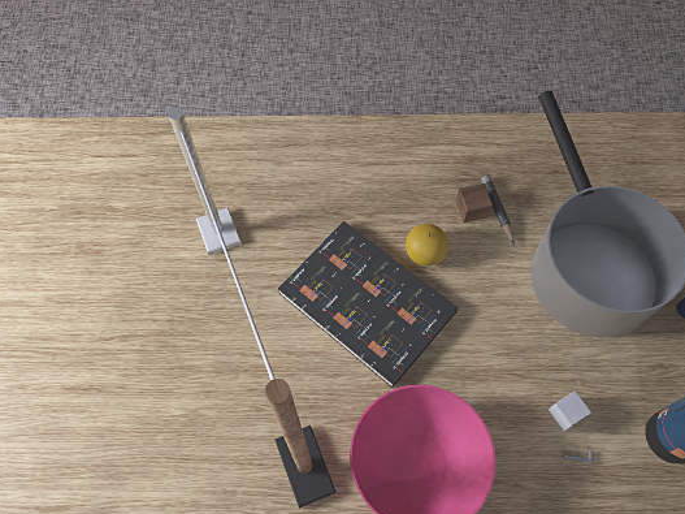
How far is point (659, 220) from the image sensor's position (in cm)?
105.4

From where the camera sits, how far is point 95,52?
2.381 meters

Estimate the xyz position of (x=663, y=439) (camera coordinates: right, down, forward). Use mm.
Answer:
(433, 246, 956)

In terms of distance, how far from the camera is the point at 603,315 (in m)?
0.989

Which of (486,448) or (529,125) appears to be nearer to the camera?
(486,448)

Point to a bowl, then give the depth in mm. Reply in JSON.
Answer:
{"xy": [423, 459], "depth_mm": 992}

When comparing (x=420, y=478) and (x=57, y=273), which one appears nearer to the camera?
(x=420, y=478)

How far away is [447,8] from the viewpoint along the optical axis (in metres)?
2.449

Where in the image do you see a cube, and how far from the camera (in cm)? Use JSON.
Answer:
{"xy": [473, 203], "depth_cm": 112.1}

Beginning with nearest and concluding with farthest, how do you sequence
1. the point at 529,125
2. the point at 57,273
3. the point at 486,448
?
the point at 486,448 < the point at 57,273 < the point at 529,125

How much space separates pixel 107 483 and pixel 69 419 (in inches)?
4.42

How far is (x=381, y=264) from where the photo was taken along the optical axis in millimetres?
1103

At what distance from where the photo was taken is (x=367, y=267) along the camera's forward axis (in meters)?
1.101

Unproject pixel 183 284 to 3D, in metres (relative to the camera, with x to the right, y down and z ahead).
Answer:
(-0.252, 0.043, 1.112)

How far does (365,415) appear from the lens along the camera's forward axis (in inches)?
37.96

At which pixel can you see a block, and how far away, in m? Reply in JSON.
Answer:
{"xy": [569, 410], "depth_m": 0.988}

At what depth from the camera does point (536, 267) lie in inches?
42.52

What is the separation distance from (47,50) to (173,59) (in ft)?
1.446

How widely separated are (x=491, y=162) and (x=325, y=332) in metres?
0.415

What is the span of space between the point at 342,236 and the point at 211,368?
0.291m
